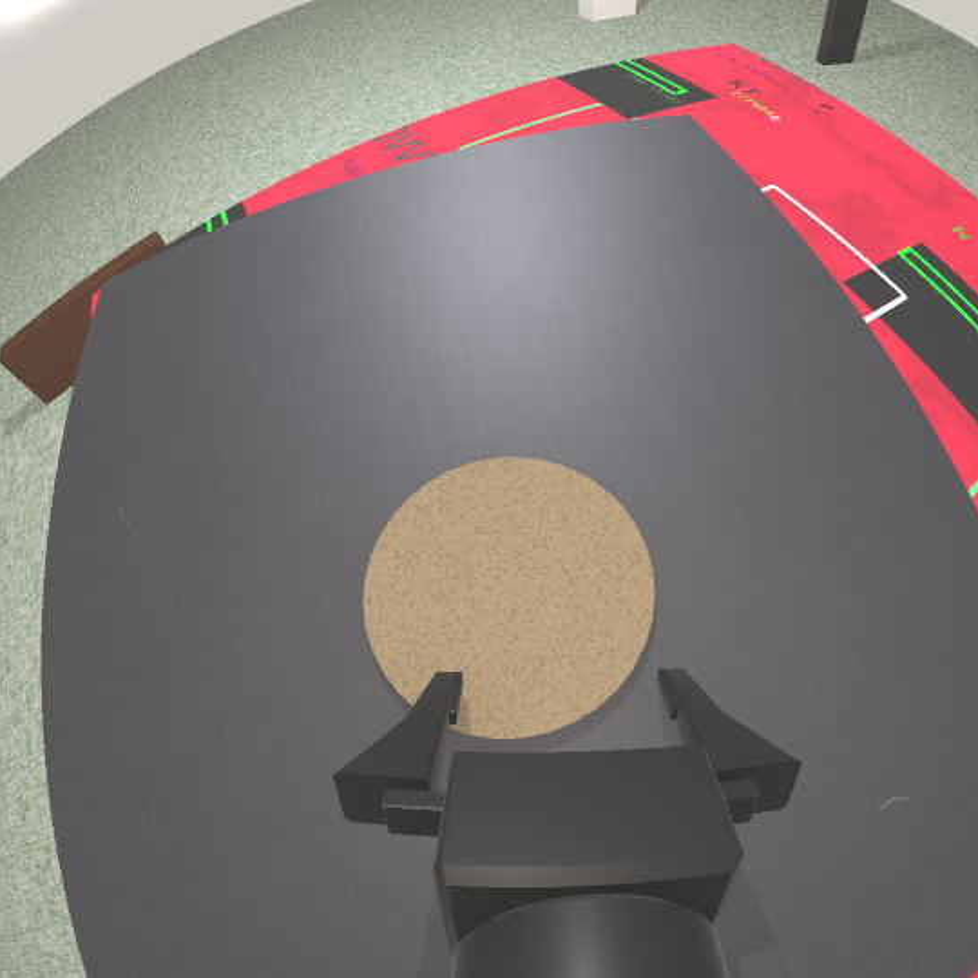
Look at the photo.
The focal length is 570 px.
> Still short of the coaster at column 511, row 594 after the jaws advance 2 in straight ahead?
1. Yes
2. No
2. No
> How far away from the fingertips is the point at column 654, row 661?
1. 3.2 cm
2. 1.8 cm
1. 3.2 cm
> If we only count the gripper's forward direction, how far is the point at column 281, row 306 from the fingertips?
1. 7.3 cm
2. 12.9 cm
2. 12.9 cm
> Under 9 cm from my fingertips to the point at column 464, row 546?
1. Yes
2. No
1. Yes
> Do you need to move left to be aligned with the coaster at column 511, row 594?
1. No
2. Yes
2. Yes
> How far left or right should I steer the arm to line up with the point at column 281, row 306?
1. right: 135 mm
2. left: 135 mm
2. left: 135 mm
